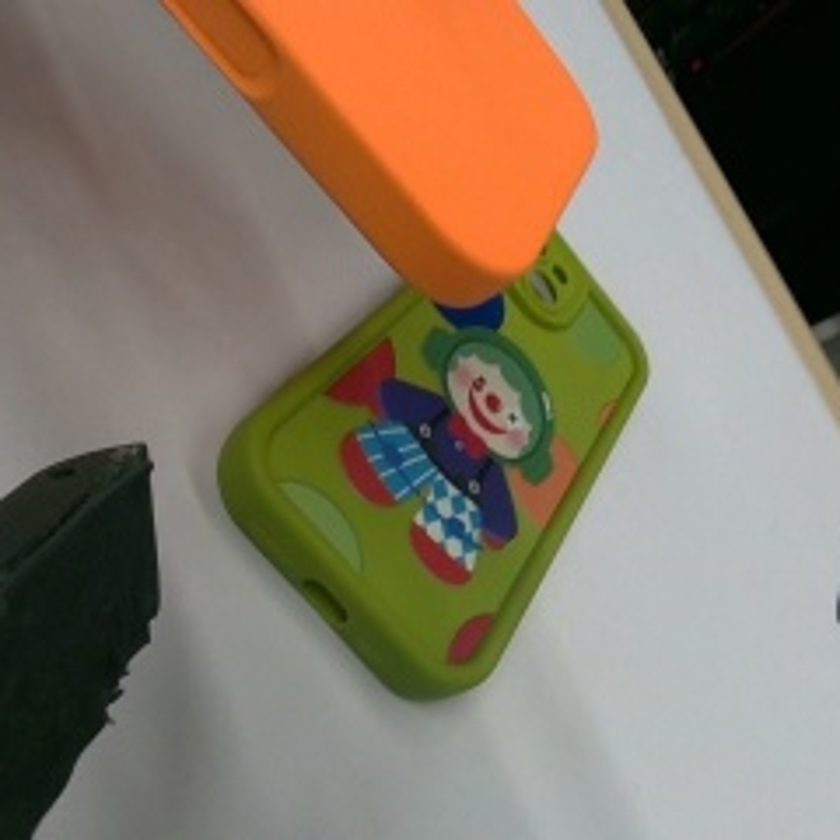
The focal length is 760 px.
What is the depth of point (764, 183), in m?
1.359
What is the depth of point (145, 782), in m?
0.125
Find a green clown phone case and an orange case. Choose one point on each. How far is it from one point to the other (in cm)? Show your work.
Green clown phone case: pixel (411, 467), depth ≈ 17.3 cm
Orange case: pixel (414, 96), depth ≈ 10.8 cm
Gap in the image plane ≈ 5.7 cm
Depth gap = 17.3 - 10.8 = 6.5 cm
Total distance = √(gap in the image plane² + depth gap²) = √(5.7² + 6.5²) = 8.6 cm
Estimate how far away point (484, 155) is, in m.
0.114
